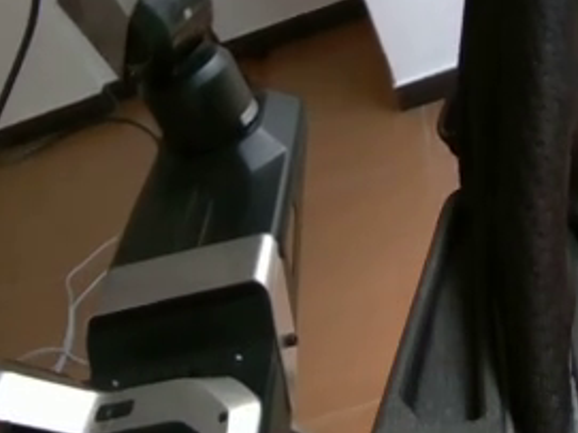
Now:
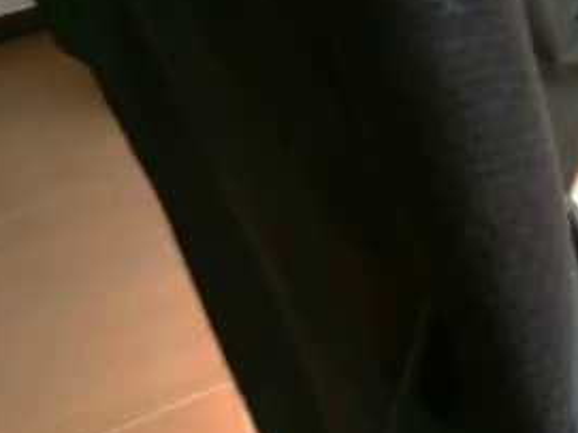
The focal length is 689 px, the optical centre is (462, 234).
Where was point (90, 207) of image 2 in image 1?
[363, 193]
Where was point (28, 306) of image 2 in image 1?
[311, 278]
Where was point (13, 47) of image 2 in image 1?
[304, 45]
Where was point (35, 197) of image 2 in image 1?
[318, 180]
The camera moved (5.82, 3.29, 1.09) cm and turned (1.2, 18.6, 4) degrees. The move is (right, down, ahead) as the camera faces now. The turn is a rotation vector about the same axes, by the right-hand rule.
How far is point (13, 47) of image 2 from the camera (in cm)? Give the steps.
Match in image 1: (304, 45)
Lens distortion: too large to triangulate
Depth ≈ 234.0 cm
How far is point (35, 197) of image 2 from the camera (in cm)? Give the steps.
Match in image 1: (318, 180)
Lens distortion: too large to triangulate
Depth ≈ 174.6 cm
